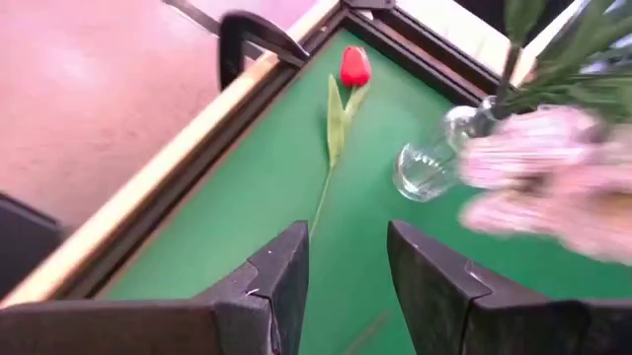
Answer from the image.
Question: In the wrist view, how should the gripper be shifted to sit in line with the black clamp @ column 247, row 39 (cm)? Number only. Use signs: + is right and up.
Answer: -9, 8

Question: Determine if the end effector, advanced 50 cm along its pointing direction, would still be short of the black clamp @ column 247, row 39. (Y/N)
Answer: N

